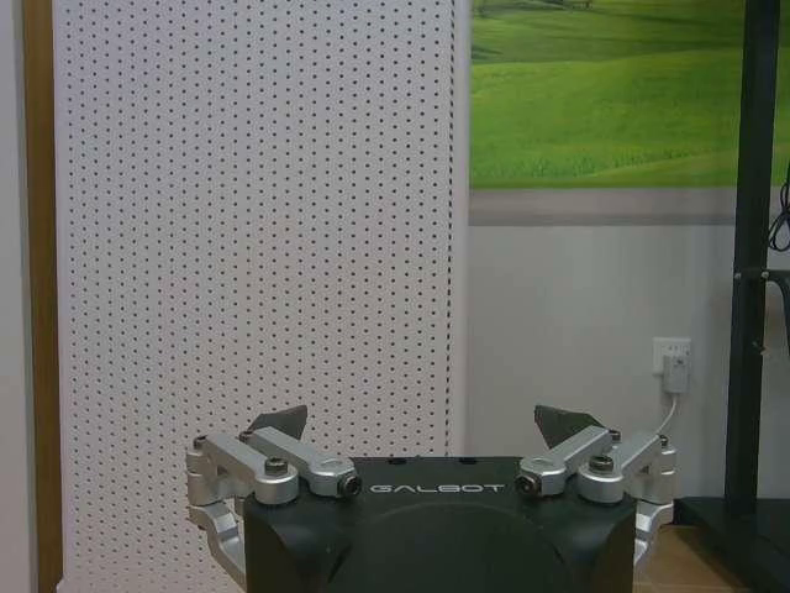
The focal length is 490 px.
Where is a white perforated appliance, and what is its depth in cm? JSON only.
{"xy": [248, 247], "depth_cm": 62.6}
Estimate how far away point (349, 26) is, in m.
0.602
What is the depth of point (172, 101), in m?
0.623
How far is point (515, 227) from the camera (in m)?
1.124
